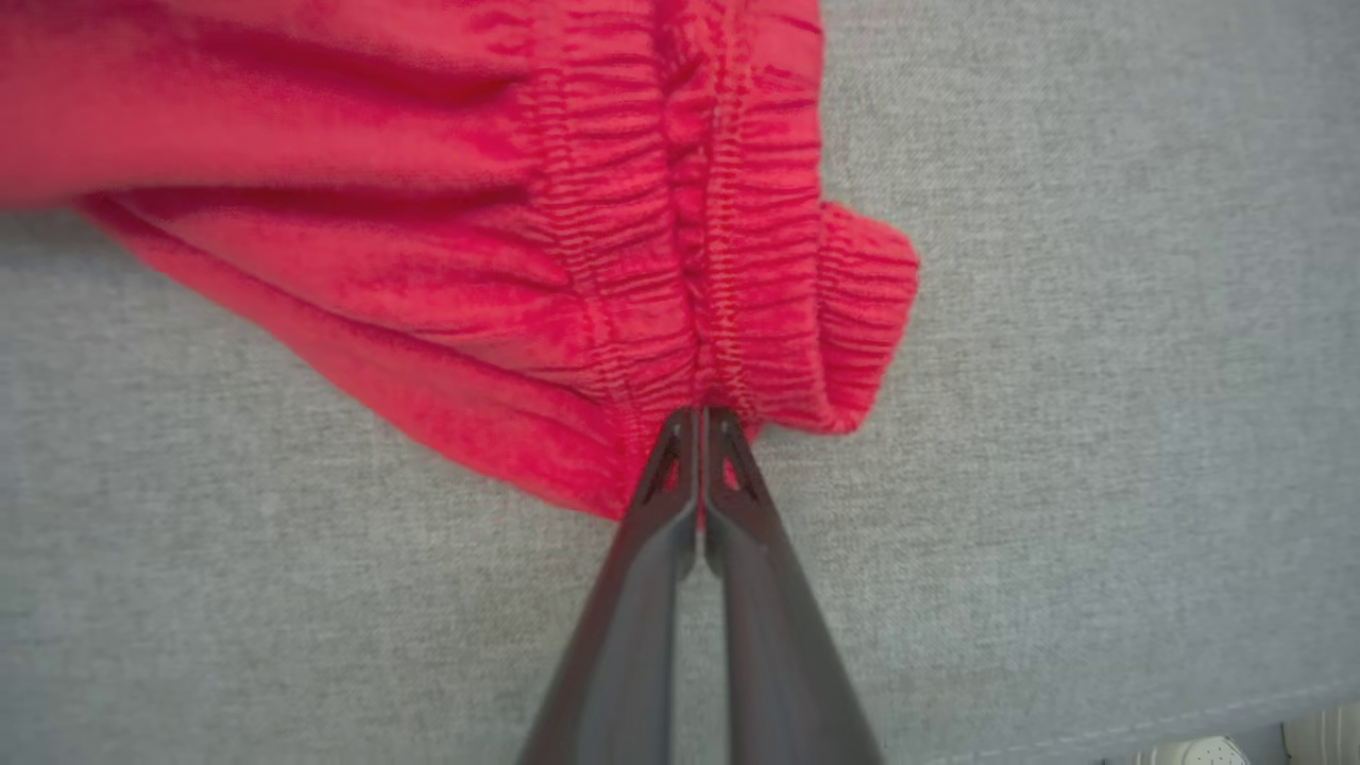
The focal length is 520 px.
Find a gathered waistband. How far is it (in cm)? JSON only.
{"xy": [733, 267], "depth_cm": 8.8}
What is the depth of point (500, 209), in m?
0.089
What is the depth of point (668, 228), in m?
0.088
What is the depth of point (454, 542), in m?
0.101
